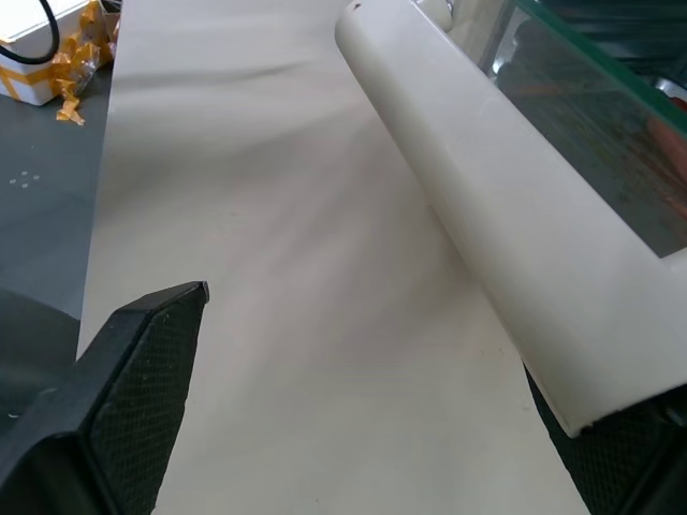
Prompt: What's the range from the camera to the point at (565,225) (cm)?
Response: About 7.1 cm

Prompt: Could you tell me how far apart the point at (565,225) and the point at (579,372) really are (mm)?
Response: About 24 mm

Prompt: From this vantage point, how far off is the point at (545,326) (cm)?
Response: About 6.7 cm

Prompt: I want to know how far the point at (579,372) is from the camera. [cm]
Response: About 6.3 cm

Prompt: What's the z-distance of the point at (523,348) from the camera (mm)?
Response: About 72 mm

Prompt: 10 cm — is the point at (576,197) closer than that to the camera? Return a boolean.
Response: True

